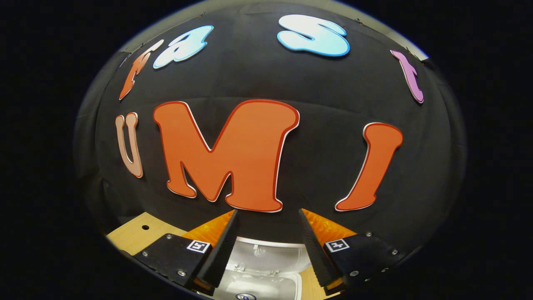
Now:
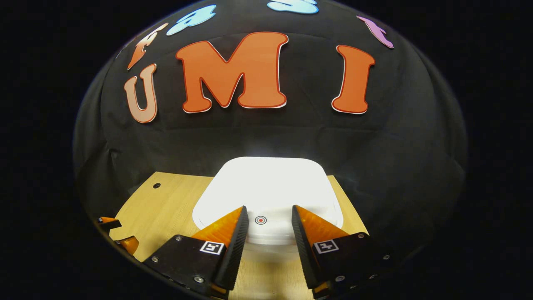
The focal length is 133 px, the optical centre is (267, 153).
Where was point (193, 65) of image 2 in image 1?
[172, 140]
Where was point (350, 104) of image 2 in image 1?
[357, 203]
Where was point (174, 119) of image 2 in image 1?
[160, 189]
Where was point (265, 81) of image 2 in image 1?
[259, 185]
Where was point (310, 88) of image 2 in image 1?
[314, 192]
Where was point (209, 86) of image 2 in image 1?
[191, 175]
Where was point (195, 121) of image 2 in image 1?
[181, 200]
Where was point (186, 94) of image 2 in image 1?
[168, 173]
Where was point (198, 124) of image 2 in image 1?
[184, 204]
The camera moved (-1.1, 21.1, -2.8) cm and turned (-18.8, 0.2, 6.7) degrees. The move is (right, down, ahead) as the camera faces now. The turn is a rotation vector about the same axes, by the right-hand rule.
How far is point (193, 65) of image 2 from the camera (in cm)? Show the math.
Match in image 1: (172, 140)
Lens distortion: too large to triangulate
Estimated depth ~ 26.4 cm
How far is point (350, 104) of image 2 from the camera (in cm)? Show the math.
Match in image 1: (357, 203)
Lens distortion: too large to triangulate
Estimated depth ~ 35.4 cm
